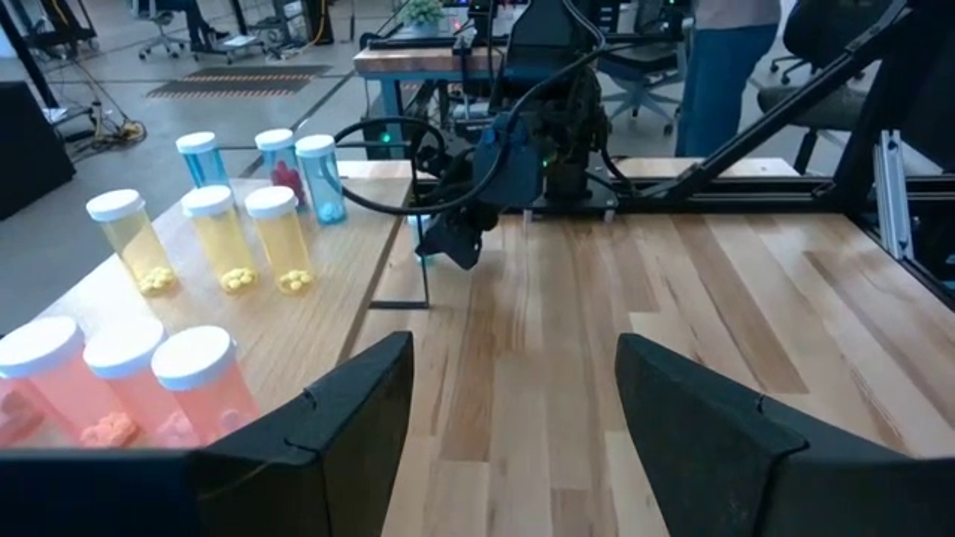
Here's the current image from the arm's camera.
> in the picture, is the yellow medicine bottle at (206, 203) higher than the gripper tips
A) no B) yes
B
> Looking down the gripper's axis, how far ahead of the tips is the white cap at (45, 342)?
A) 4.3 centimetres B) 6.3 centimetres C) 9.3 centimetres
B
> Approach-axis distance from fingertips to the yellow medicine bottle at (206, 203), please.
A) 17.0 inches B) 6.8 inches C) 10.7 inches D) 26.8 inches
B
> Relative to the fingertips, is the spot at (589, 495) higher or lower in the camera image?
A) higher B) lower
B
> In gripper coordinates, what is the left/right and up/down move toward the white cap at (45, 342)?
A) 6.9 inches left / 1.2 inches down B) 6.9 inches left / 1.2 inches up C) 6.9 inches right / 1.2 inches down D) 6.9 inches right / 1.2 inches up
A
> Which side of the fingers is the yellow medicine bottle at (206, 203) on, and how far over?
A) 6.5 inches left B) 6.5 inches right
A
